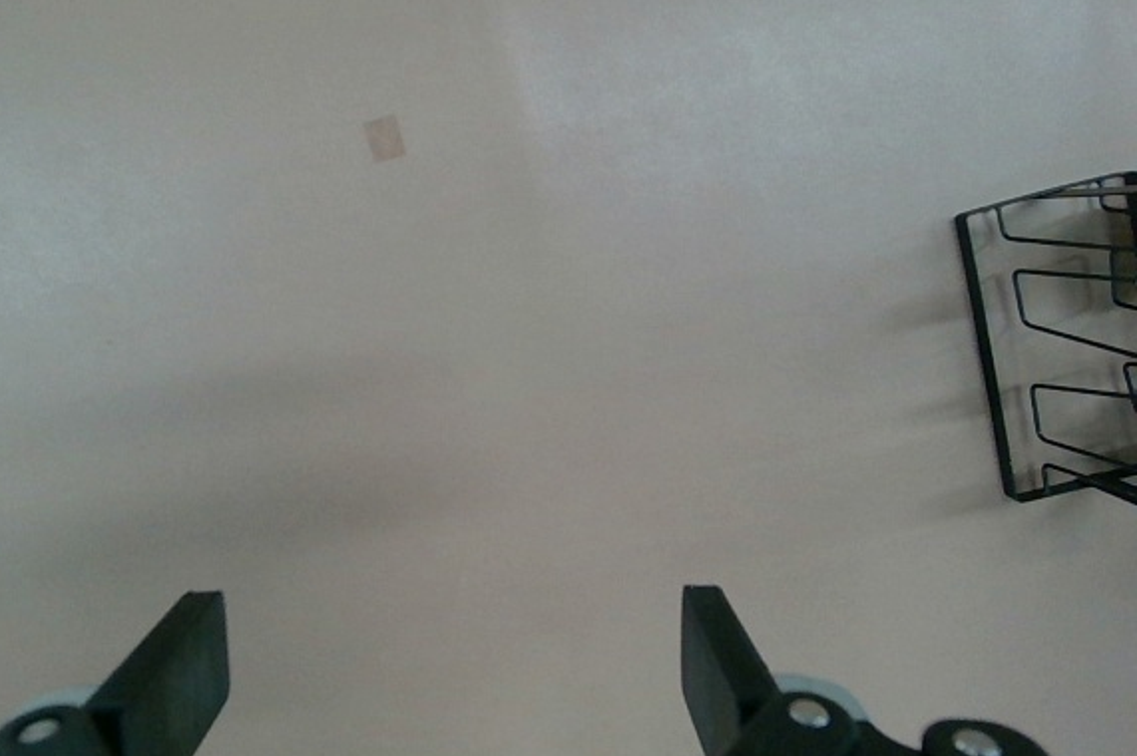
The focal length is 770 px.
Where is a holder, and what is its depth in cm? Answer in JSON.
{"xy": [1052, 347], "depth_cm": 57.6}
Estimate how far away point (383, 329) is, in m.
0.568
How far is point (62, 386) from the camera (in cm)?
56.9
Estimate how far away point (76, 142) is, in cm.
54.8
